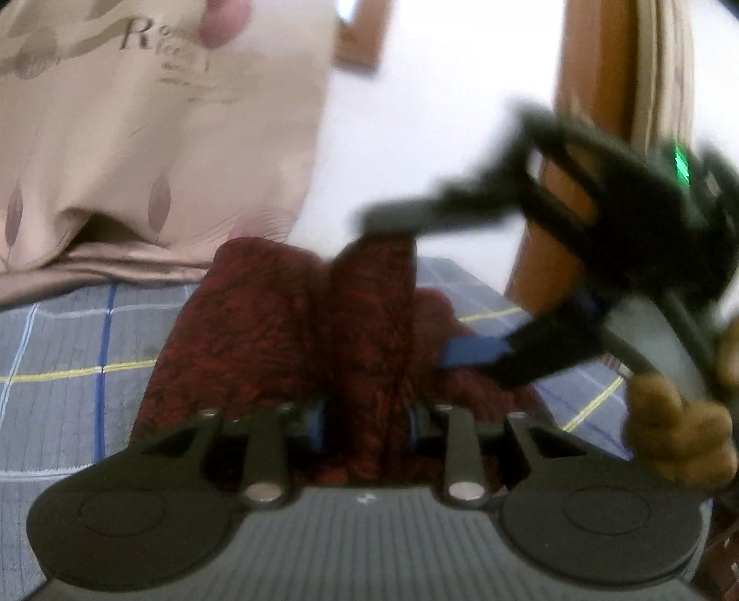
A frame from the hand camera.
At which pixel can you see a beige curtain, and how far away, in centimeters? It may not be in the frame, in which case answer 'absent'. (153, 139), 32.1 cm
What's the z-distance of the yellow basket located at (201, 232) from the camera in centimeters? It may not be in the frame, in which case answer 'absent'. absent
Could you estimate how far the point at (123, 234) is from the camera in centimeters? 35.9 cm
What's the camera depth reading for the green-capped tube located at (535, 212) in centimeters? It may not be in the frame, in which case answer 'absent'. absent
